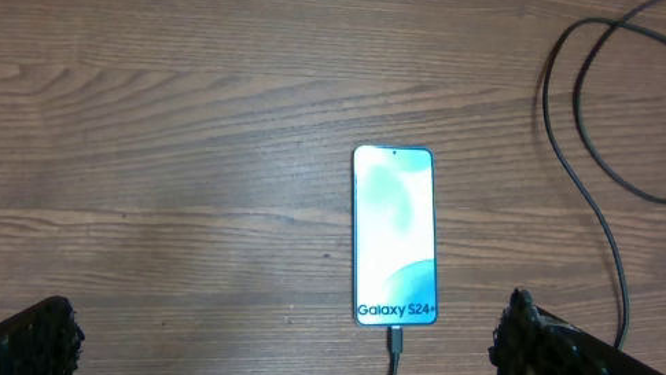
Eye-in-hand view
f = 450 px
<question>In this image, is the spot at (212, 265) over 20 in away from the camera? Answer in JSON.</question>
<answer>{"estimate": false}</answer>
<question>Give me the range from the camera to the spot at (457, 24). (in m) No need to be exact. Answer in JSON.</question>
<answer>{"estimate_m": 0.46}</answer>
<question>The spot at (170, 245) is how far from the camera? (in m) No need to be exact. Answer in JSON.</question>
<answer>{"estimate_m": 0.37}</answer>
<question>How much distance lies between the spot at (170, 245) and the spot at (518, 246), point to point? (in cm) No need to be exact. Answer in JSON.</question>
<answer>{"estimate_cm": 32}</answer>
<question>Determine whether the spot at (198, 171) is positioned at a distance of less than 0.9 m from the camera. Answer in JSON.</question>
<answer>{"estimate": true}</answer>
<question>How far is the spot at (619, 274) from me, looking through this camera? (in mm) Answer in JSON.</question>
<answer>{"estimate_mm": 458}</answer>
